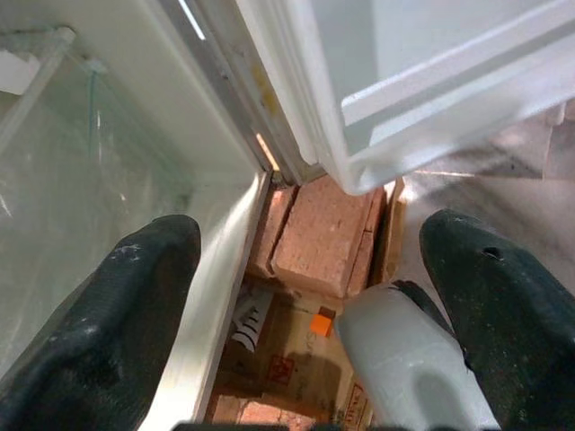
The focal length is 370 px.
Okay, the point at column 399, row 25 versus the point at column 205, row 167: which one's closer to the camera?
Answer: the point at column 399, row 25
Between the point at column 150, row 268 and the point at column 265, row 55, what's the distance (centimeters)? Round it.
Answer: 25 cm
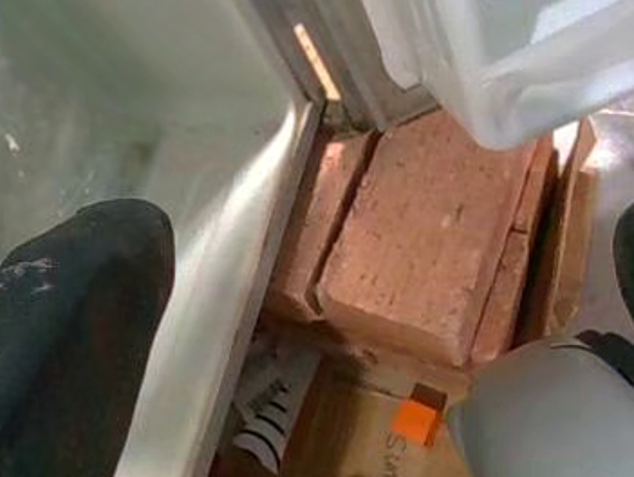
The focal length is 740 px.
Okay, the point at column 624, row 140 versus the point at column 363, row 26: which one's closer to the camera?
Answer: the point at column 363, row 26
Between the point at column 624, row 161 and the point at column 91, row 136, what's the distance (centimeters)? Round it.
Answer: 48 cm
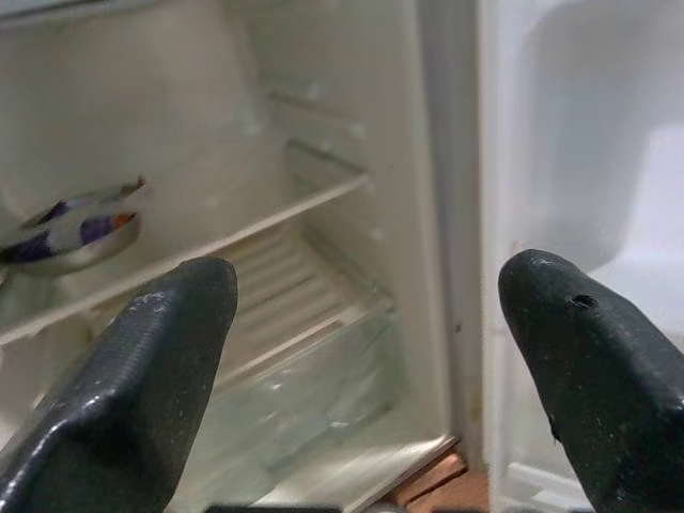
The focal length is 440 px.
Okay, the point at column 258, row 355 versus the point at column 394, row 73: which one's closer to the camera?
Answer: the point at column 394, row 73
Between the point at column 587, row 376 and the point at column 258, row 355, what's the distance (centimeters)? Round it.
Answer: 48 cm
